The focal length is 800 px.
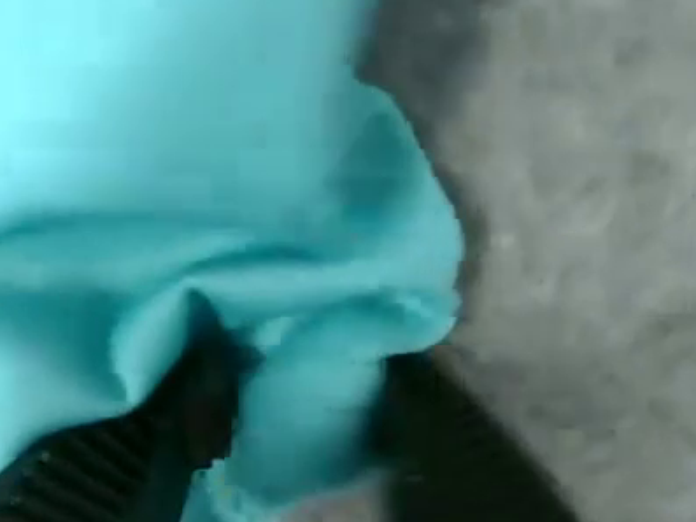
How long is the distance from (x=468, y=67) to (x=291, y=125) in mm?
26

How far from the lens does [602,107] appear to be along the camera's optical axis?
0.376ft

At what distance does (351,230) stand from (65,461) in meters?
0.048

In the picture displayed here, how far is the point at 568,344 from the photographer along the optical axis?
0.125m

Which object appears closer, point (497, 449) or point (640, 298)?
point (497, 449)

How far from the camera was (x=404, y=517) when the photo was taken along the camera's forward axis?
3.54 inches

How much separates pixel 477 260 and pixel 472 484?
0.114 ft

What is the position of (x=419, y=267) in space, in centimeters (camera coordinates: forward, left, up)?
(11.1, -1.0, -0.1)

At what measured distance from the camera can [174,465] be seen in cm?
10.9

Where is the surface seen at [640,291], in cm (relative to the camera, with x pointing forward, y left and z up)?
(12.4, -4.2, -0.4)

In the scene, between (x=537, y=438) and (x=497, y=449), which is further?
(x=537, y=438)

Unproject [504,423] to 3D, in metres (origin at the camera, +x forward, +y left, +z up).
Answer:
(0.128, -0.024, -0.025)

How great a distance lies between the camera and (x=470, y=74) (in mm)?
111

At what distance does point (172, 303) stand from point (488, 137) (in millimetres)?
50

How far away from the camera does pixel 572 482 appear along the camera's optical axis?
0.132 m

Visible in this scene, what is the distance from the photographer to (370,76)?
107mm

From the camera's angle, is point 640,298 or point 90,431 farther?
point 640,298

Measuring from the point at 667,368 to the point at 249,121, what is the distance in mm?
73

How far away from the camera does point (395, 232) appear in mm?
109

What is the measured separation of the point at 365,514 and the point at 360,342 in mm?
33

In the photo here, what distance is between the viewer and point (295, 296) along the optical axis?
0.112 meters
